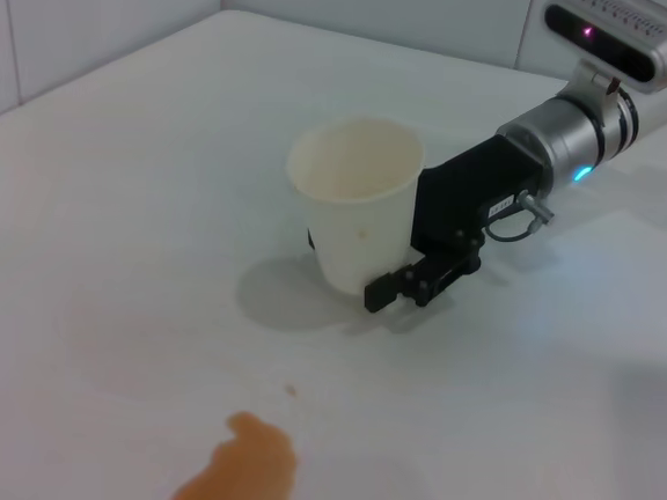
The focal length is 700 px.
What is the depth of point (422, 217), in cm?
42.1
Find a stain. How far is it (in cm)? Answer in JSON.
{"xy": [253, 465], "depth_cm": 32.6}
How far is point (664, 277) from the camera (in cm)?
51.0
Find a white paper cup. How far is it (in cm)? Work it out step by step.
Pixel: (353, 169)
Edge pixels: (342, 123), (393, 270)
Apparent span = sqrt((393 - 342)^2 + (270 - 123)^2) = 156 px
Real span ≈ 8.9 cm
Distance = focal length * real span / apparent span = 700 * 8.9 / 156 = 39.9 cm
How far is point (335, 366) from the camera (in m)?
0.39
